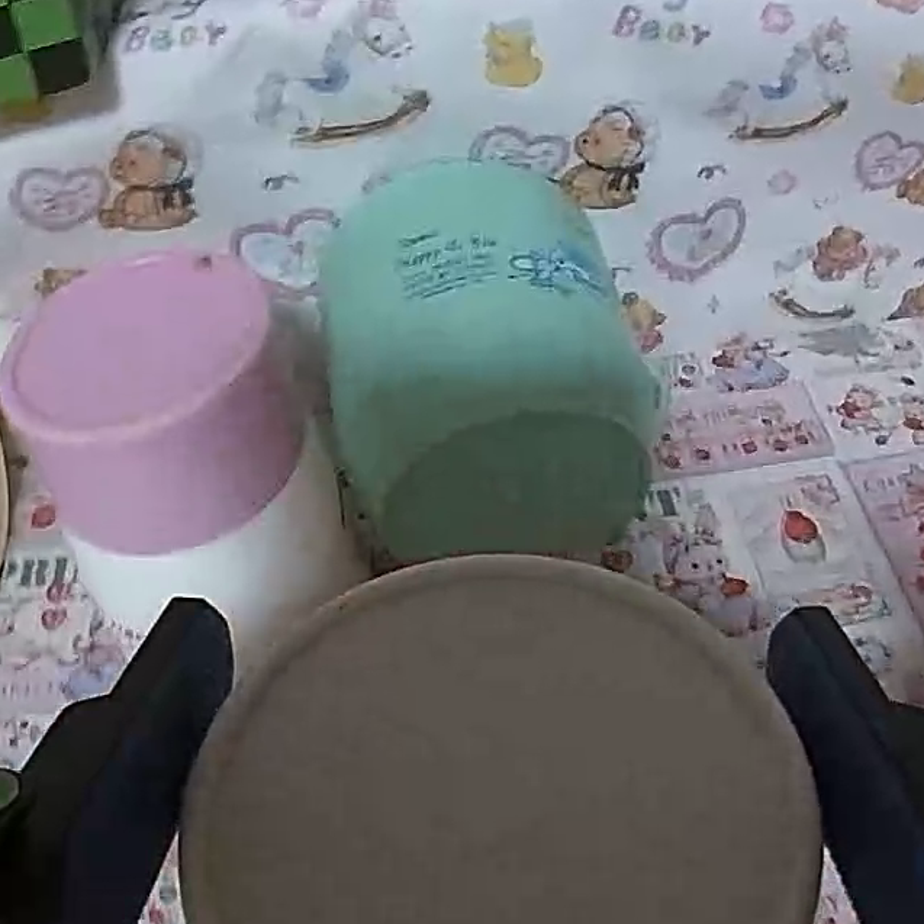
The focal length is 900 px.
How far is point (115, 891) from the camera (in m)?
0.07
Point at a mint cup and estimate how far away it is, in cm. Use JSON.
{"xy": [492, 383], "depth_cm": 20.7}
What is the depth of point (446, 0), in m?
0.22
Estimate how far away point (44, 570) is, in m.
0.26
